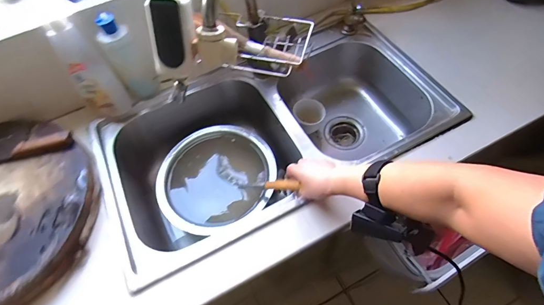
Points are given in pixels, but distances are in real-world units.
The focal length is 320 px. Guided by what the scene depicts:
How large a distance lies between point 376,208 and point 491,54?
2.726ft

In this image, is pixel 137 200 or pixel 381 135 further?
pixel 381 135

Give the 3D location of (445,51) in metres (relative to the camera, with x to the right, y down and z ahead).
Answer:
(0.550, -0.321, 1.022)

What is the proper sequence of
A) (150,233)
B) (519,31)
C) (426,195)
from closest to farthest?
(426,195) < (150,233) < (519,31)

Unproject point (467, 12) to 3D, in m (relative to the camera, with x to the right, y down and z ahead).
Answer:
(0.550, -0.397, 0.910)

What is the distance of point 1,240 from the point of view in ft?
1.86

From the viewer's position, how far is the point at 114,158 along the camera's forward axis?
708 millimetres

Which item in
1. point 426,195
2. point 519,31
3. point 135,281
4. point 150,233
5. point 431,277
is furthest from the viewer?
point 519,31

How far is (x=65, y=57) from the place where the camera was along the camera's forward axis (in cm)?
63.5

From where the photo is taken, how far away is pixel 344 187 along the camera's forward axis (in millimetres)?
478

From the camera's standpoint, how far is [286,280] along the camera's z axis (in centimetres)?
123.8

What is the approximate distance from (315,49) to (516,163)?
77.7 cm

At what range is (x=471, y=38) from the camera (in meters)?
0.95

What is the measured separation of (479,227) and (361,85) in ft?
2.13

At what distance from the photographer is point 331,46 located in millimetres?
878

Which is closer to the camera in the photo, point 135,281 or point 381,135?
point 135,281

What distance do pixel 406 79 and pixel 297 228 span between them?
46.6 centimetres

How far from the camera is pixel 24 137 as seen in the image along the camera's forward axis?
0.67 meters

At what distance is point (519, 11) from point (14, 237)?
1.25 m

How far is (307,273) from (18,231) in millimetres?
948

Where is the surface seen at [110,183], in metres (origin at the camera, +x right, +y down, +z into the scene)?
(-0.336, 0.065, 0.670)

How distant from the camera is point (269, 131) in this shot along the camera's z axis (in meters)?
0.85

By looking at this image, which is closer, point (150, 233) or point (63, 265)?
point (63, 265)
